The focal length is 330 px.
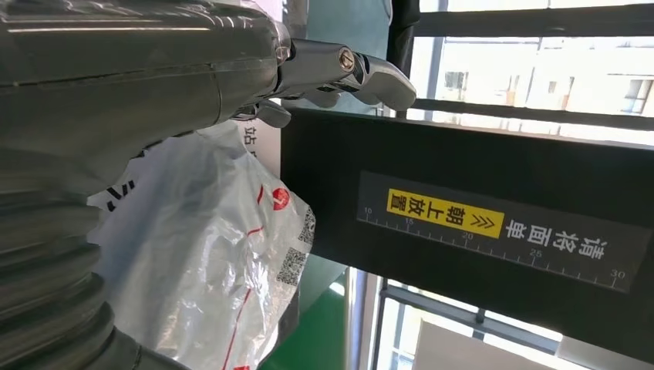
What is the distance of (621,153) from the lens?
0.205 m

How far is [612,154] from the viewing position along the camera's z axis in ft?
0.680

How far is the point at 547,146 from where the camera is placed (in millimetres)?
222
